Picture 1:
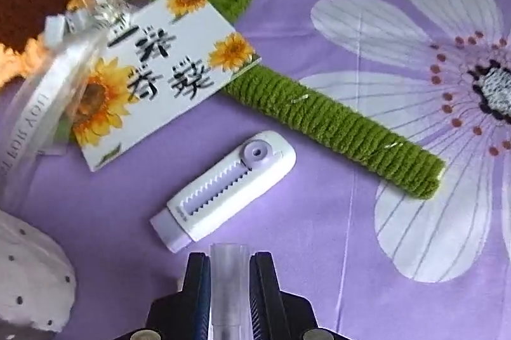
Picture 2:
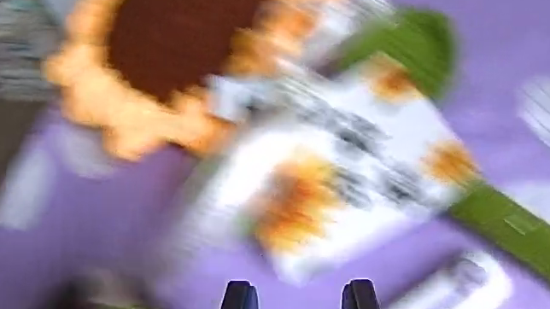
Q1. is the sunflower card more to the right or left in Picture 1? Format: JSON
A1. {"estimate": "left"}

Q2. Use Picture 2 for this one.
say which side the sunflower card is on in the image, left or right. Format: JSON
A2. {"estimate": "right"}

